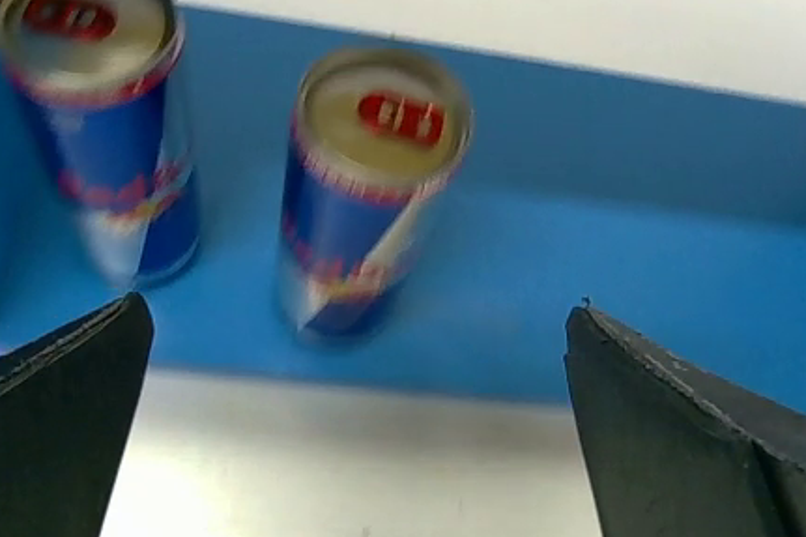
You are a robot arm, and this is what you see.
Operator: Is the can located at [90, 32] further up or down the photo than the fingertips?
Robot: up
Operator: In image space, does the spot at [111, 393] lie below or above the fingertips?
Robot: below
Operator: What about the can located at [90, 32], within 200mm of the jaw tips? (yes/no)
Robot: yes
